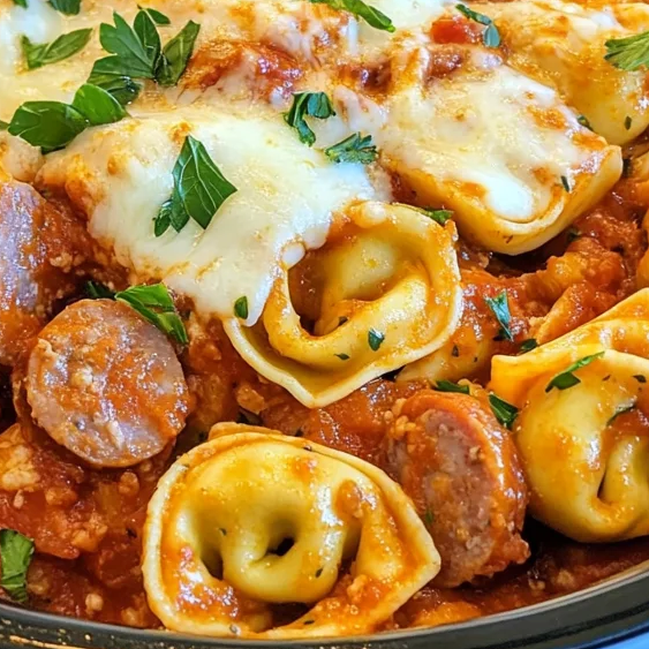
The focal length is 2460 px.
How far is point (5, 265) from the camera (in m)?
0.354
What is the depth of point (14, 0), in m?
0.393
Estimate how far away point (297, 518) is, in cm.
34.0
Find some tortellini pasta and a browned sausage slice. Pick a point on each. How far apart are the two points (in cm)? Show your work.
Tortellini pasta: pixel (280, 540), depth ≈ 34.8 cm
Browned sausage slice: pixel (461, 481), depth ≈ 33.4 cm
Difference in the image plane ≈ 2.6 cm
Depth difference = 34.8 − 33.4 = 1.4 cm
Total distance = √(difference in the image plane² + depth difference²) = √(2.6² + 1.4²) = 3.0 cm
